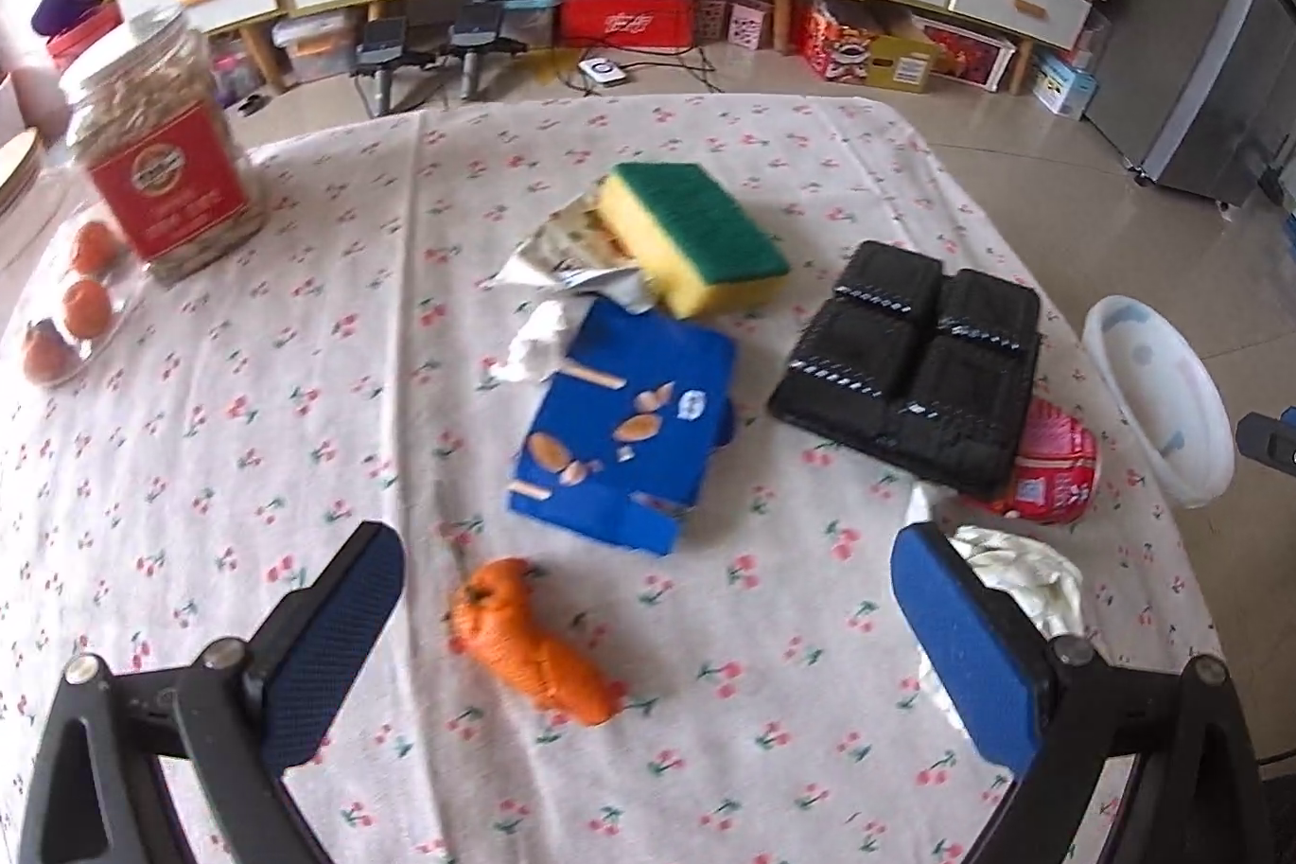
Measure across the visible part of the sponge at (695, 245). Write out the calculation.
Real size ≈ 9.3 cm
Edge pixels: (627, 162), (746, 307)
Size in pixels = √((746 - 627)² + (307 - 162)²) = 188 px
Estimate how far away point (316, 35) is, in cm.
88.3
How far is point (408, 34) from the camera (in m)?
0.91
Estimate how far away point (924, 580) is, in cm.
9.2
